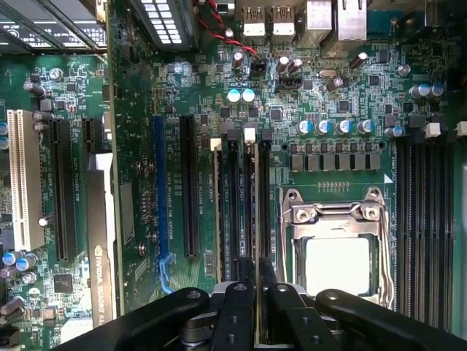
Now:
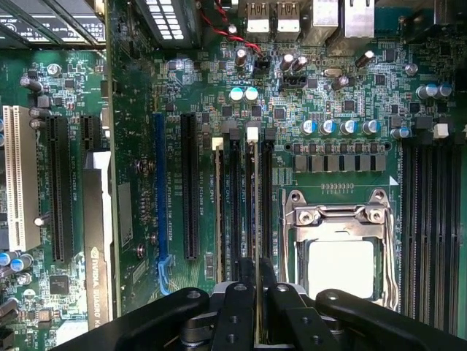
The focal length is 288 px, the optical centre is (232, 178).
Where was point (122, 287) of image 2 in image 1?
[125, 284]
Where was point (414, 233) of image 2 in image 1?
[409, 230]
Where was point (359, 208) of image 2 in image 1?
[354, 206]
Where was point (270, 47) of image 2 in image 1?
[266, 50]
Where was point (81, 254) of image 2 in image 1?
[84, 253]
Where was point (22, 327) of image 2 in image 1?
[28, 325]
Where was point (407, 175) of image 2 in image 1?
[401, 174]
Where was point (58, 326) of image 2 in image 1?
[62, 324]
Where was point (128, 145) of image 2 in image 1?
[129, 146]
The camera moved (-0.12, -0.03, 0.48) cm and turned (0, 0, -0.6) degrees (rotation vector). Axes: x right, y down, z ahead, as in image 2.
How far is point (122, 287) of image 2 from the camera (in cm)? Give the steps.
Match in image 1: (125, 284)
Lens distortion: small
With the camera's turn undone = (125, 284) rotated by (0, 0, 0.6) degrees = (124, 283)
Disparity in y = 283 - 287 = -4 px, too small to triangulate
Depth by eye ≈ 11.8 cm
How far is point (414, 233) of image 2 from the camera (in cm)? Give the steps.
Match in image 1: (409, 230)
Lens distortion: small
With the camera's turn undone = (409, 230) rotated by (0, 0, 0.6) degrees = (408, 232)
Disparity in x = 408 - 414 = -6 px, too small to triangulate
Depth by eye ≈ 19.1 cm
